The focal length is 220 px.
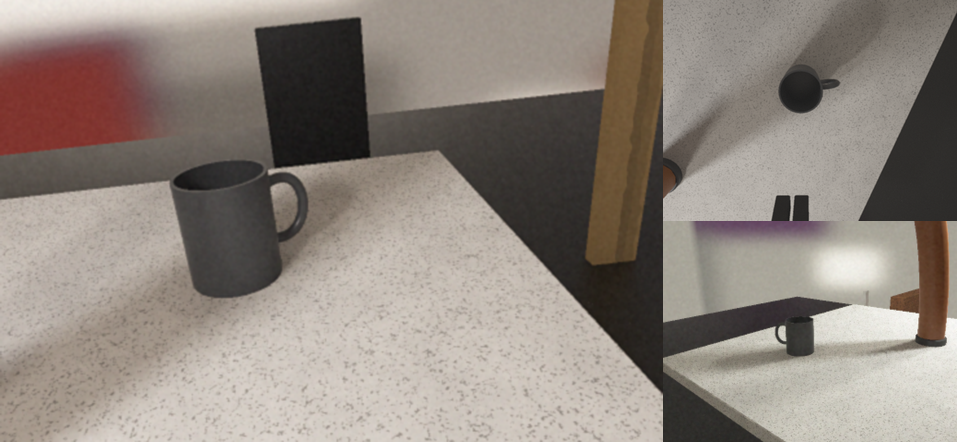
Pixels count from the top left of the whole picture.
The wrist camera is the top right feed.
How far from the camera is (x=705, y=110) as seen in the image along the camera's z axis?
50.1 cm

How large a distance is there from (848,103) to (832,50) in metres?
0.12

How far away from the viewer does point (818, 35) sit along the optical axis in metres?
0.46

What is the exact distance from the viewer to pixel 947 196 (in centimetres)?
170.0

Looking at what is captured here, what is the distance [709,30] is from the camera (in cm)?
45.2

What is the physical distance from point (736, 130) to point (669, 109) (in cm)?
15.5

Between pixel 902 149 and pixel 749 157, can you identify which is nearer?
pixel 749 157

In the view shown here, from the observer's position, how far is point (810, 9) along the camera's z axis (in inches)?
17.55

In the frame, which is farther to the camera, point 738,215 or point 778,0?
point 738,215

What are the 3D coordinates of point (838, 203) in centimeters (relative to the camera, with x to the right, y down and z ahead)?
(7.4, 24.2, 58.3)

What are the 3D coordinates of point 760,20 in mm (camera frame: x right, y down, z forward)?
(-100, -181, 449)

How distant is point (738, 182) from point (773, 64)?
1.014 ft

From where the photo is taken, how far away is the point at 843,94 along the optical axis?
1.635ft

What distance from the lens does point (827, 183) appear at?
1.855 feet

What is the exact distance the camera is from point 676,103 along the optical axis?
0.49 metres

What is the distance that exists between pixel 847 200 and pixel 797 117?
259mm

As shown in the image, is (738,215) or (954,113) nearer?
(738,215)
